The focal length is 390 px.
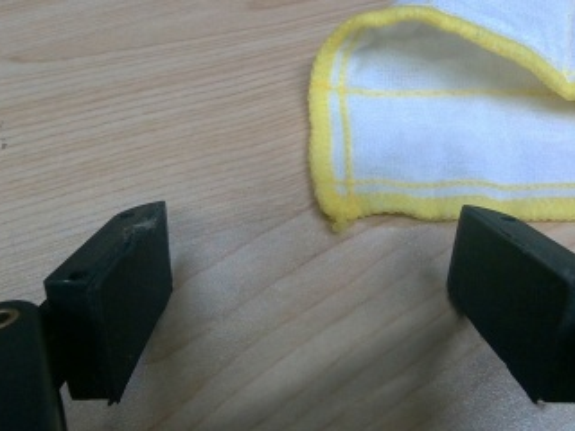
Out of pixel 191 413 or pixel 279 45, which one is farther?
pixel 279 45

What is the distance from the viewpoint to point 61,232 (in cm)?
10.7

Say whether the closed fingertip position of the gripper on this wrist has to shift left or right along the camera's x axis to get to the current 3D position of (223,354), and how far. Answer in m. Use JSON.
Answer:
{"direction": "left", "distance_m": 0.021}

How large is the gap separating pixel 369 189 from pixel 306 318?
42mm

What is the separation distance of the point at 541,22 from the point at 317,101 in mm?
74

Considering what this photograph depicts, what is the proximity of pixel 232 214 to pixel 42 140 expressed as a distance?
6.8cm

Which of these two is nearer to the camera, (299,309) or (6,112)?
(299,309)

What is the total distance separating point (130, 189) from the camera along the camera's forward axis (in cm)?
11.4

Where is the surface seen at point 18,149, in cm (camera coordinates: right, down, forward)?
(-8.5, -2.1, 12.0)

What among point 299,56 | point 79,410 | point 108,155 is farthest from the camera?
point 299,56

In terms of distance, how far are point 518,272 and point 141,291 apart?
0.231 ft

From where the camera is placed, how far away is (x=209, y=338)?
0.095 metres

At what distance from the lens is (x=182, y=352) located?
93mm

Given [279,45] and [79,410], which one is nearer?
[79,410]

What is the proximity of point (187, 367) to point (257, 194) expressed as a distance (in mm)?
50

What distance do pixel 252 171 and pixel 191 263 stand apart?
33 mm

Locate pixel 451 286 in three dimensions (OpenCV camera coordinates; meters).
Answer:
(0.042, 0.018, 0.101)

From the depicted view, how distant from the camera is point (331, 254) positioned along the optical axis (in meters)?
0.107

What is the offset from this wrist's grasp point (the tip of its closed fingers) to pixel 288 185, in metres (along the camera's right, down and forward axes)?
(-0.006, -0.016, 0.002)

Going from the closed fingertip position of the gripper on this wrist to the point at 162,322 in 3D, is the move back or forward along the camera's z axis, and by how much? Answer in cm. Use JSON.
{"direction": "back", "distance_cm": 1.7}

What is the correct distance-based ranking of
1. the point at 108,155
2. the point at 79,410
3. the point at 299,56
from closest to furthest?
1. the point at 79,410
2. the point at 108,155
3. the point at 299,56

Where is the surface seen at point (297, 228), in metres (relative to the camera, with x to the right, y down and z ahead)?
(0.003, 0.004, 0.110)

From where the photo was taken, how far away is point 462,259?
0.086 m

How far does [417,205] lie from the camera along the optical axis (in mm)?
113

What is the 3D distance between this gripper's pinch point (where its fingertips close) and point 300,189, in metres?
0.016

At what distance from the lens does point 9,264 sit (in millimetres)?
102

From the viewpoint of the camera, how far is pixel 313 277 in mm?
103
